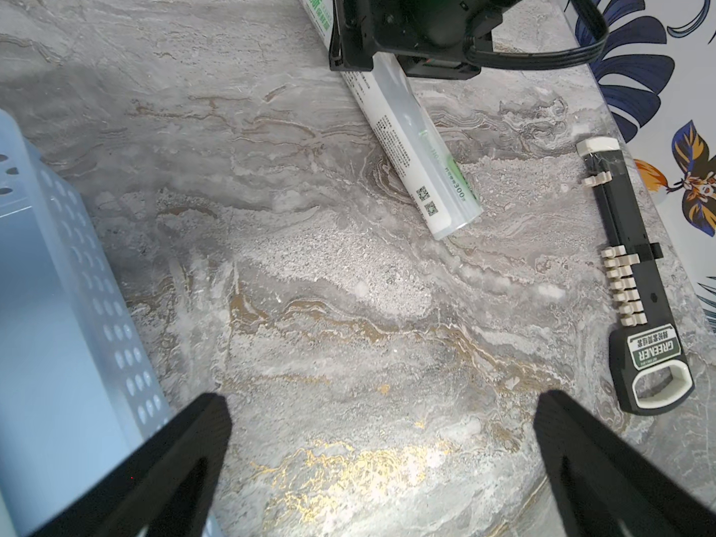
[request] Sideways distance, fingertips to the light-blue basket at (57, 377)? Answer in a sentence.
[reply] Seen from the wrist camera, the light-blue basket at (57, 377) is offset from the fingertips by 0.197 m to the left.
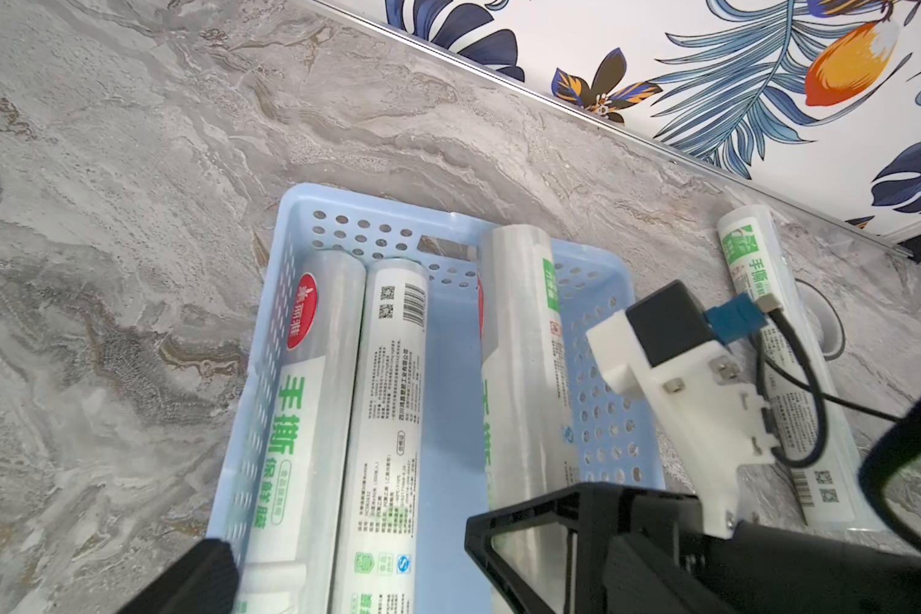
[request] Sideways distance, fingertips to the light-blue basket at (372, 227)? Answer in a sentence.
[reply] Seen from the wrist camera, the light-blue basket at (372, 227) is offset from the fingertips by 0.034 m to the left.
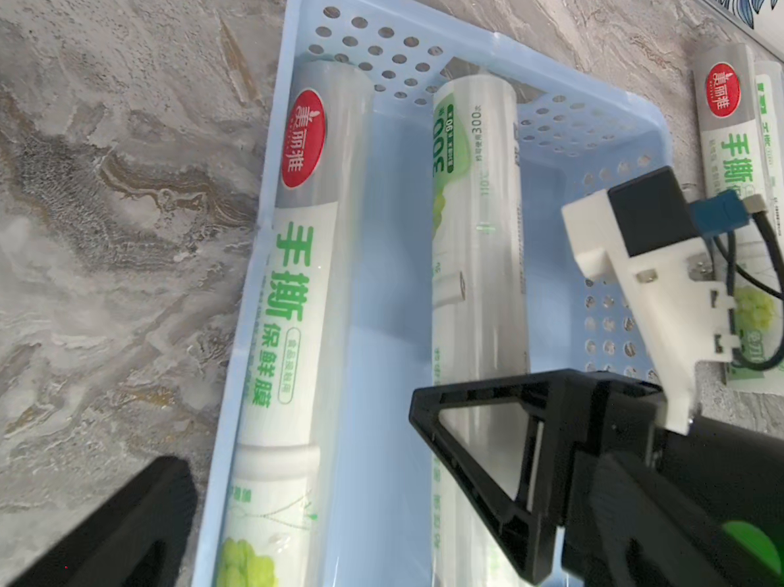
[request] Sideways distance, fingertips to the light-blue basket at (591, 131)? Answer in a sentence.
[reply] Seen from the wrist camera, the light-blue basket at (591, 131) is offset from the fingertips by 0.134 m to the right.
